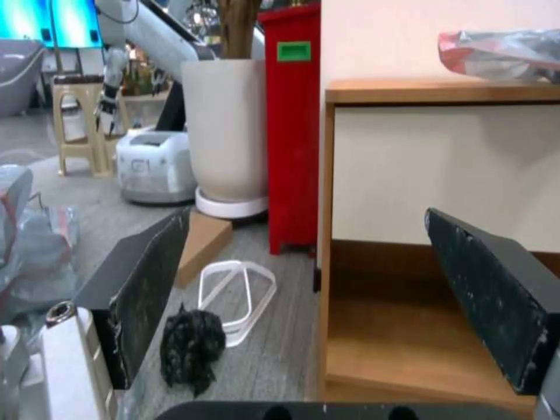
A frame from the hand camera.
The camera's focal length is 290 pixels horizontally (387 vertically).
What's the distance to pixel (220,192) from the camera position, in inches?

42.6

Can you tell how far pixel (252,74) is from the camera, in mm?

959

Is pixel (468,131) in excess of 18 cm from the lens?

Yes.

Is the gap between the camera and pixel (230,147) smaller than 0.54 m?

No.

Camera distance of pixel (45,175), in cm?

184.7

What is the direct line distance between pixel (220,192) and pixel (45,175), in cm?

151.6

